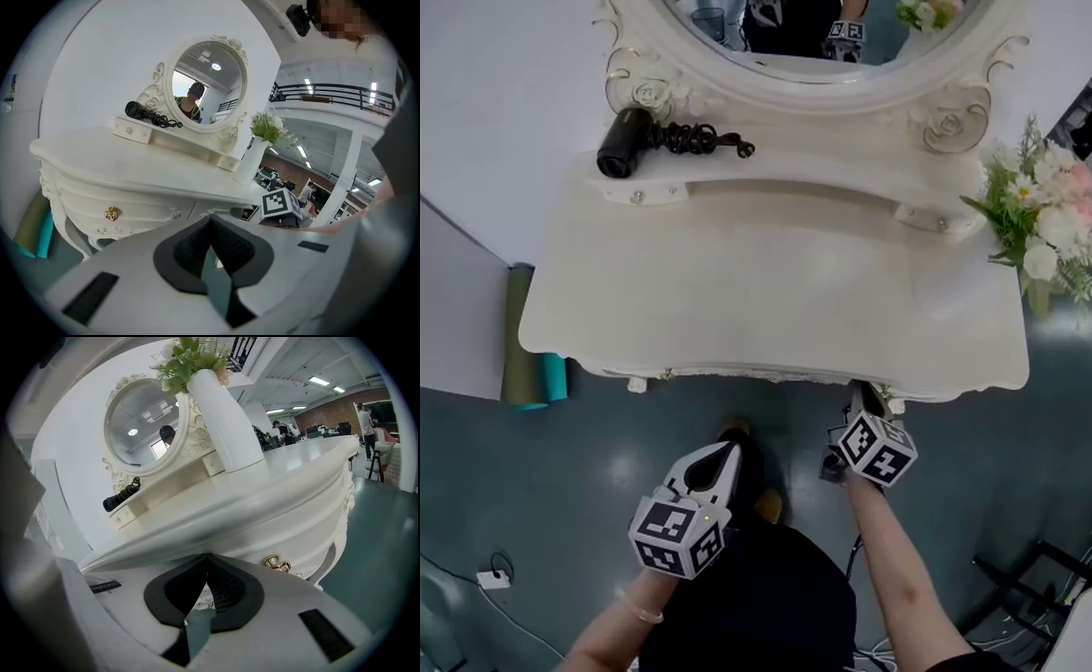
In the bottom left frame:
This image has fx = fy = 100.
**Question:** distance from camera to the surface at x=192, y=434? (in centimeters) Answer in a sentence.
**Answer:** In this image, the depth of the surface at x=192, y=434 is roughly 38.8 centimeters.

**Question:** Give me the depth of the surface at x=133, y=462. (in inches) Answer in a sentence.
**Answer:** In camera coordinates, the surface at x=133, y=462 has a depth of 16.6 inches.

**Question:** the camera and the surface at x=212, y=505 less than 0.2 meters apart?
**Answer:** yep

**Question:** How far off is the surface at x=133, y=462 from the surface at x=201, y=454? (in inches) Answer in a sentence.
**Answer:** Measured in 3D, the distance from the surface at x=201, y=454 to the surface at x=133, y=462 is 15.4 inches.

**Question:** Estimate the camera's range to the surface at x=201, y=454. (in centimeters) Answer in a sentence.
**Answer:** Looking through the camera, the surface at x=201, y=454 is about 31.8 centimeters away.

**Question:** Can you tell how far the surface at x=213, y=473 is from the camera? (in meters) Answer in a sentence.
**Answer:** The z-distance from the camera to the surface at x=213, y=473 is 0.347 meters.

